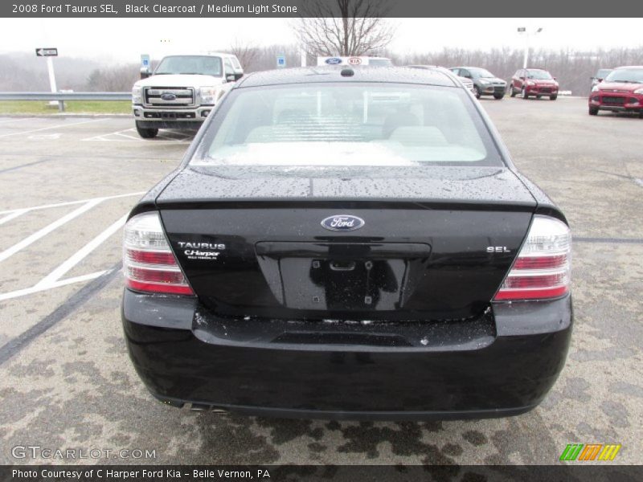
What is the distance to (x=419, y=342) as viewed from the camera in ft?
6.06

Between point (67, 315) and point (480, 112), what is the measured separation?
2.92 m

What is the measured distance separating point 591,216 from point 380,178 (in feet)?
15.6

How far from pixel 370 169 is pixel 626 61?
87768 mm

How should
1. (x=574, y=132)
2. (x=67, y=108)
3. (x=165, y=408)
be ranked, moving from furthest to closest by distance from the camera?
(x=67, y=108) > (x=574, y=132) > (x=165, y=408)

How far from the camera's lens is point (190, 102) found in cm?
1118

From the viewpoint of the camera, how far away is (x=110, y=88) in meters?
51.4

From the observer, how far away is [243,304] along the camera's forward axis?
1.93 meters

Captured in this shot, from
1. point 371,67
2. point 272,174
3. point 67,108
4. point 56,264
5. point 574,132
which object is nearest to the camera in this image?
point 272,174

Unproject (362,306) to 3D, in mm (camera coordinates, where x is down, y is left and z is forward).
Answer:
(237, -147, 1887)

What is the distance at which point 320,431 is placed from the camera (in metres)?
2.39

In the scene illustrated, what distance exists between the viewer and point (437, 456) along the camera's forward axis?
7.36 ft

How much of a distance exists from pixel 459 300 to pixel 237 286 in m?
0.81

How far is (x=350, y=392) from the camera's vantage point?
1864 mm

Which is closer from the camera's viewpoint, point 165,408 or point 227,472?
point 227,472

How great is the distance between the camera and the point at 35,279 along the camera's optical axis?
4098 millimetres

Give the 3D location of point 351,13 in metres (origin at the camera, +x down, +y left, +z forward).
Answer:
(-9.41, -1.25, 21.50)

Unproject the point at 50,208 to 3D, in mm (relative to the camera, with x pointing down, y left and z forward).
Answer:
(-385, 3205, 6148)

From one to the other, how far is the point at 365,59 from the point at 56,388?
3.49 metres

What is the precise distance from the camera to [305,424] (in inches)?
95.8

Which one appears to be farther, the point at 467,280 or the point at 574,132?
the point at 574,132

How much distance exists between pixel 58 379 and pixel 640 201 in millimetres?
6825

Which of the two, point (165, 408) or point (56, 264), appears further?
point (56, 264)
